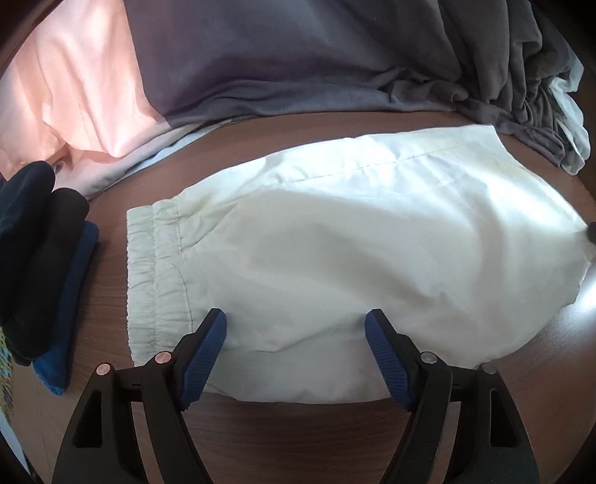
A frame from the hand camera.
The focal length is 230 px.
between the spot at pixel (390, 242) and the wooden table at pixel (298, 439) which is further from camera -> Looking at the spot at pixel (390, 242) and the wooden table at pixel (298, 439), the one further back is the spot at pixel (390, 242).
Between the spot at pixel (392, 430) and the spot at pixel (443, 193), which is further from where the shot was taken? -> Comparing the spot at pixel (443, 193) with the spot at pixel (392, 430), the object at greater depth is the spot at pixel (443, 193).
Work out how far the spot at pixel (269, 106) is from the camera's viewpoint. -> The range from the camera to the spot at pixel (269, 106) is 29.7 cm.
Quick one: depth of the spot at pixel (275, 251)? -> From the viewpoint of this photo, the spot at pixel (275, 251) is 14.3 cm away.
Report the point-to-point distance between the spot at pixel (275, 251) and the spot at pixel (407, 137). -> Between the spot at pixel (275, 251) and the spot at pixel (407, 137), the distance is 17.4 cm.
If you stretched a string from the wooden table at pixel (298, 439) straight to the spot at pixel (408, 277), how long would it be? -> Measured point to point, the wooden table at pixel (298, 439) and the spot at pixel (408, 277) are 10.9 cm apart.
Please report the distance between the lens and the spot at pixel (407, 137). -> In camera coordinates, the spot at pixel (407, 137) has a depth of 18.6 cm.
